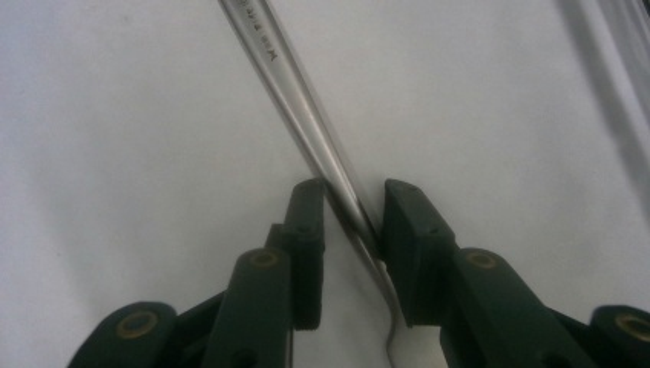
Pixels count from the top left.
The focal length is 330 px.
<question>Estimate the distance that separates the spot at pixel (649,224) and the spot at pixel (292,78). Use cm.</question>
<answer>13 cm</answer>
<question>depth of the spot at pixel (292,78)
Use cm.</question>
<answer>11 cm</answer>
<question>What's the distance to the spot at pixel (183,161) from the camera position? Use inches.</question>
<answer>4 in</answer>
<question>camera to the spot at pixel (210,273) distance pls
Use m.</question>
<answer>0.11 m</answer>
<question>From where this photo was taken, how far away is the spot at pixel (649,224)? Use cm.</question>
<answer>11 cm</answer>
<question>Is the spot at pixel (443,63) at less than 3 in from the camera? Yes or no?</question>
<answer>no</answer>
